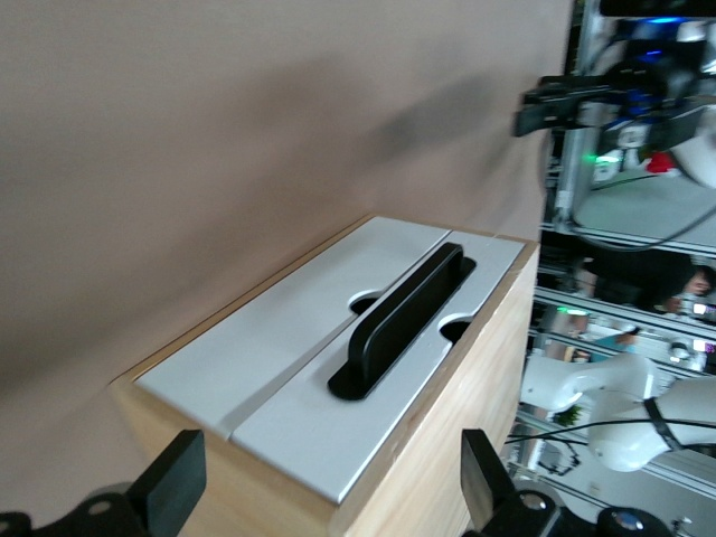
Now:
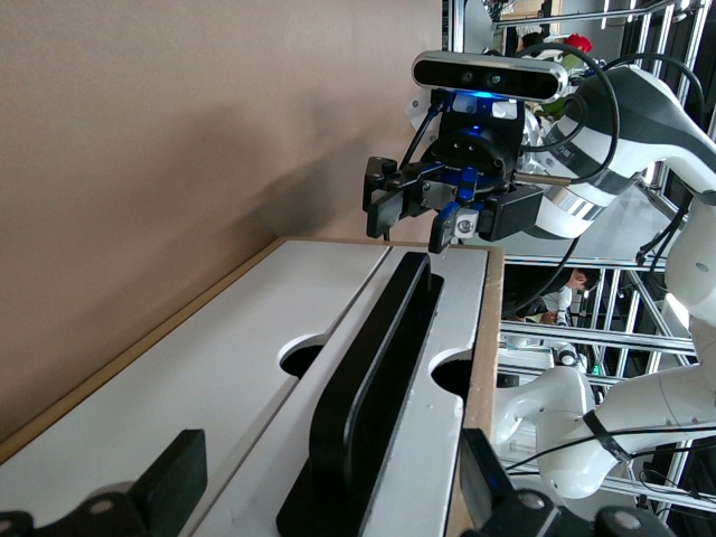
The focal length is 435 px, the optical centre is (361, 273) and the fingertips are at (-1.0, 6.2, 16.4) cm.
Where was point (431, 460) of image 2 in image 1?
[417, 372]
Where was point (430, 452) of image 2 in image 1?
[418, 368]
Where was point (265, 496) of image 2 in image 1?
[324, 372]
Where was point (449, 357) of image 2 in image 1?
[456, 318]
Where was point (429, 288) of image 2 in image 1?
[461, 268]
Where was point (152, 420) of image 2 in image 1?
[272, 325]
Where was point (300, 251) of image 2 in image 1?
[382, 226]
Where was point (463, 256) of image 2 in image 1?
[502, 247]
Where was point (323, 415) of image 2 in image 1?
[357, 334]
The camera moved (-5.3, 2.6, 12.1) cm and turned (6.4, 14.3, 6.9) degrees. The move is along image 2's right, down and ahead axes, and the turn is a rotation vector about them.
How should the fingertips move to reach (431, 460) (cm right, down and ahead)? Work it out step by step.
In image 1: (417, 372)
Lens distortion: small
With the camera's turn undone = (417, 372) rotated by (-6.4, -14.3, -6.9) degrees = (323, 423)
Parallax in x = 323 - 431 = -108 px
Pixels from centre = 323 - 361 = -38 px
Depth = (focal length × move right - pixels from centre × move ahead) / parallax = (435 × (-5.3) - (-38) × 12.1) / (-108) = (-2305.5 - (-459.8)) / (-108) = -1845.7 / (-108) = 17.1 cm
Right of the camera = (x - centre x) × depth / focal length = (431 - 361) × 17.1 / 435 = 2.8 cm
Down from the camera = (y - centre y) × depth / focal length = (460 - 273) × 17.1 / 435 = 7.4 cm
From the fingertips = (right, down, depth) - fingertips = (2.8, 7.4, 17.1) - (-1.0, 6.2, 16.4) = (3.8, 1.2, 0.7) cm
Is that point where the fingertips would close? maybe
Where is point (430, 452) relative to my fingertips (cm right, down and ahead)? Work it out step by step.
In image 1: (418, 368)
Lens distortion: small
With the camera's turn undone = (418, 368) rotated by (-6.4, -14.3, -6.9) degrees = (323, 419)
Parallax in x = 323 - 430 = -107 px
Pixels from centre = 323 - 361 = -38 px
Depth = (focal length × move right - pixels from centre × move ahead) / parallax = (435 × (-5.3) - (-38) × 12.1) / (-107) = (-2305.5 - (-459.8)) / (-107) = -1845.7 / (-107) = 17.2 cm
Right of the camera = (x - centre x) × depth / focal length = (430 - 361) × 17.2 / 435 = 2.7 cm
Down from the camera = (y - centre y) × depth / focal length = (452 - 273) × 17.2 / 435 = 7.1 cm
From the fingertips = (right, down, depth) - fingertips = (2.7, 7.1, 17.2) - (-1.0, 6.2, 16.4) = (3.7, 0.9, 0.8) cm
Is that point where the fingertips would close? maybe
